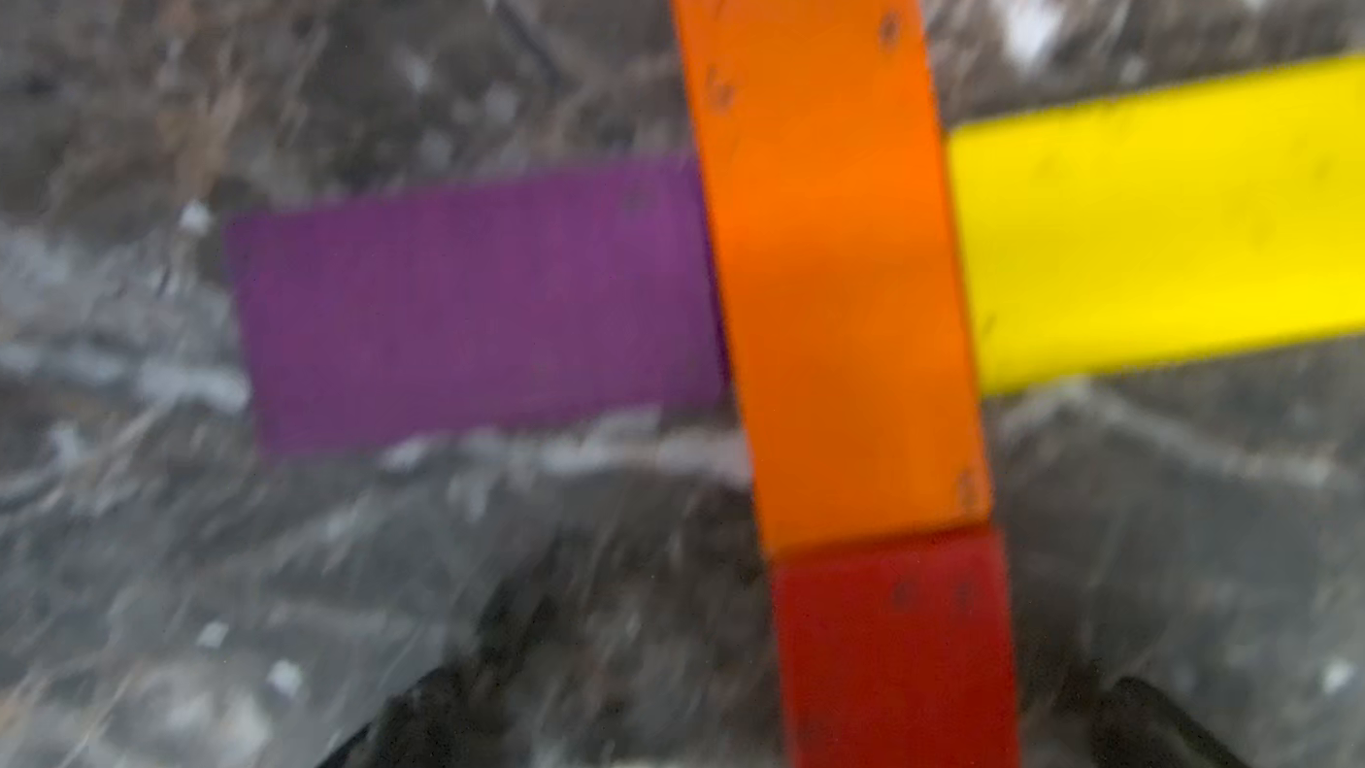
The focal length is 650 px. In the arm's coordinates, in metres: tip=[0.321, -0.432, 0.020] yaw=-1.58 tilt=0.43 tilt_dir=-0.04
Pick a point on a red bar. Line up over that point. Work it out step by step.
Red bar: at (897, 731)
Spot straight below the gripper: (763, 702)
Offset right in the picture ≈ 0.017 m
Offset up in the picture ≈ 0.004 m
Picture right, in the arm's axes = (cos(yaw), sin(yaw)) = (cos(-1.58), sin(-1.58)) = (-0.009, -1.000)
Picture up, in the arm's axes = (-sin(yaw), cos(yaw)) = (1.000, -0.009)
Move = offset right · picture right + offset up · picture up = 0.017 · (-0.009, -1.000) + 0.004 · (1.000, -0.009) = (0.004, -0.017) m
New position = tip + move = (0.321, -0.432) + (0.004, -0.017) = (0.325, -0.449) m
Distance to move = √(0.004² + (-0.017)²) = 0.017 m
Already lined up (within 0.02 m)? 0.017 < 0.02, so yes
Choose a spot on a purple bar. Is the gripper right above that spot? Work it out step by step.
Purple bar: at (473, 298)
Spot straight below the gripper: (763, 702)
Offset right in the picture ≈ -0.035 m
Offset up in the picture ≈ 0.056 m
Picture right, in the arm's axes = (cos(yaw), sin(yaw)) = (cos(-1.58), sin(-1.58)) = (-0.009, -1.000)
Picture up, in the arm's axes = (-sin(yaw), cos(yaw)) = (1.000, -0.009)
Move = offset right · picture right + offset up · picture up = -0.035 · (-0.009, -1.000) + 0.056 · (1.000, -0.009) = (0.056, 0.034) m
New position = tip + move = (0.321, -0.432) + (0.056, 0.034) = (0.377, -0.398) m
Distance to move = √(0.056² + 0.034²) = 0.066 m
Lined up (within 0.02 m)? 0.066 ≥ 0.02, so no
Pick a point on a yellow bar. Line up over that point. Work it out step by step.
Yellow bar: at (1209, 210)
Spot straight below the gripper: (763, 702)
Offset right in the picture ≈ 0.053 m
Offset up in the picture ≈ 0.064 m
Picture right, in the arm's axes = (cos(yaw), sin(yaw)) = (cos(-1.58), sin(-1.58)) = (-0.009, -1.000)
Picture up, in the arm's axes = (-sin(yaw), cos(yaw)) = (1.000, -0.009)
Move = offset right · picture right + offset up · picture up = 0.053 · (-0.009, -1.000) + 0.064 · (1.000, -0.009) = (0.064, -0.054) m
New position = tip + move = (0.321, -0.432) + (0.064, -0.054) = (0.385, -0.486) m
Distance to move = √(0.064² + (-0.054)²) = 0.084 m
Already lined up (within 0.02 m)? 0.084 ≥ 0.02, so no
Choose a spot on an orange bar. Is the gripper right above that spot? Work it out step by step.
Orange bar: at (815, 180)
Spot straight below the gripper: (763, 702)
Offset right in the picture ≈ 0.006 m
Offset up in the picture ≈ 0.069 m
Picture right, in the arm's axes = (cos(yaw), sin(yaw)) = (cos(-1.58), sin(-1.58)) = (-0.009, -1.000)
Picture up, in the arm's axes = (-sin(yaw), cos(yaw)) = (1.000, -0.009)
Move = offset right · picture right + offset up · picture up = 0.006 · (-0.009, -1.000) + 0.069 · (1.000, -0.009) = (0.069, -0.007) m
New position = tip + move = (0.321, -0.432) + (0.069, -0.007) = (0.390, -0.439) m
Distance to move = √(0.069² + (-0.007)²) = 0.069 m
Lined up (within 0.02 m)? 0.069 ≥ 0.02, so no
